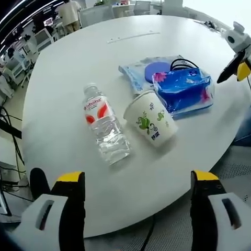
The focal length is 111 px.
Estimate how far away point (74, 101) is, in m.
0.256
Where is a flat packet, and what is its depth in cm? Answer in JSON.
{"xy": [137, 72], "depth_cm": 27.0}
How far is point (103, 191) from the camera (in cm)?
17.5
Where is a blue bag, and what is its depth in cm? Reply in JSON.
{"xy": [184, 90], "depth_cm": 20.9}
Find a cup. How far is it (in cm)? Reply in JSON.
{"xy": [151, 123], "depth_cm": 16.8}
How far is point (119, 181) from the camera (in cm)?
18.4
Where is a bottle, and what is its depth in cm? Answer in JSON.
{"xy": [104, 131], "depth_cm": 17.3}
